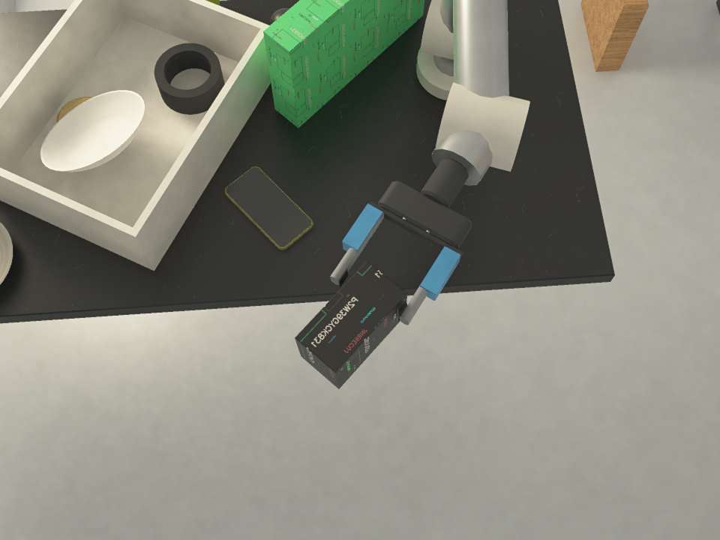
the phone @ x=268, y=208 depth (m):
1.3
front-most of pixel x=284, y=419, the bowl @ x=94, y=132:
bowl @ x=94, y=132
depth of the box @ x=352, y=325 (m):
1.0
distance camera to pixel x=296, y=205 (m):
1.3
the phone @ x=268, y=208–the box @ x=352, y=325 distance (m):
0.4
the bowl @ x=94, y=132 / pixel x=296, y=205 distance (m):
0.3
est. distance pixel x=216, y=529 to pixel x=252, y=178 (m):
1.0
